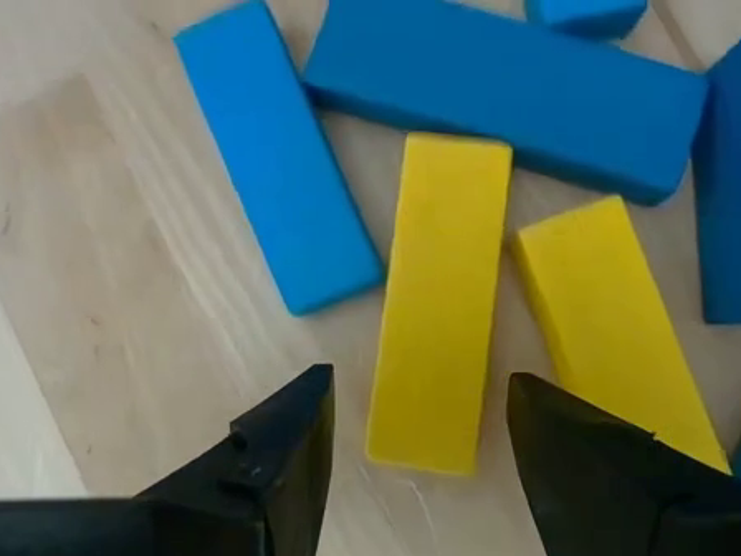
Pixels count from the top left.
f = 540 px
With 2 cm more along my pointing direction, would I still be short of the yellow block at <427, 394>? (Y/N)
N
